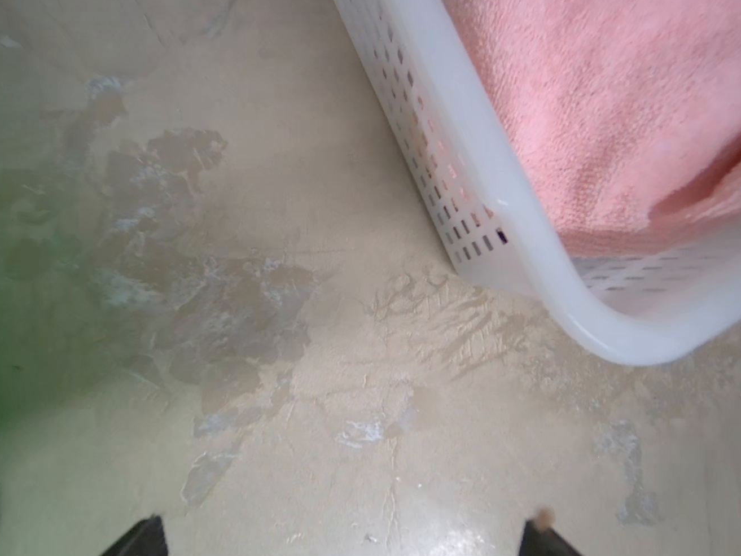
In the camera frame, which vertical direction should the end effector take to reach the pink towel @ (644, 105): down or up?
up
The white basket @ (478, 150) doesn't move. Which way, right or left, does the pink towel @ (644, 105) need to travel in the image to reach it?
left
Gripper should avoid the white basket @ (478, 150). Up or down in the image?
down
